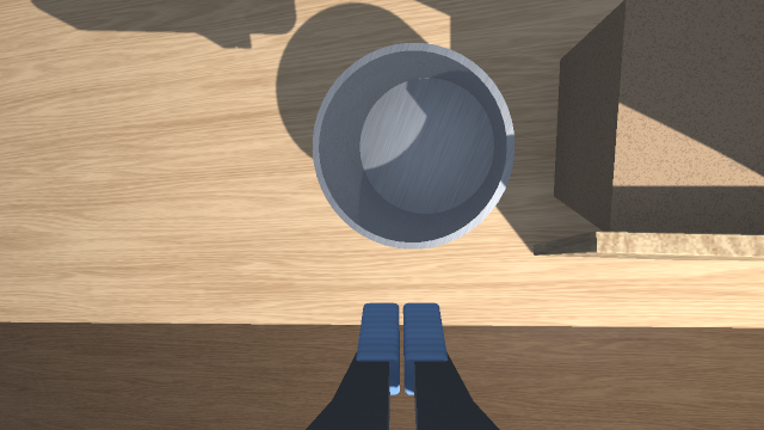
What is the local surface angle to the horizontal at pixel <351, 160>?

87 degrees

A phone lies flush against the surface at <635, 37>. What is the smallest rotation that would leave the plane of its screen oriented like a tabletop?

0 degrees

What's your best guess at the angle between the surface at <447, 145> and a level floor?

0 degrees

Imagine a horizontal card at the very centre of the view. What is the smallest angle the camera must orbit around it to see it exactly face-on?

16 degrees

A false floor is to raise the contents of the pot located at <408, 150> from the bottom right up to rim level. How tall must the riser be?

90 millimeters

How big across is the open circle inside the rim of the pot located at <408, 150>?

117 millimeters

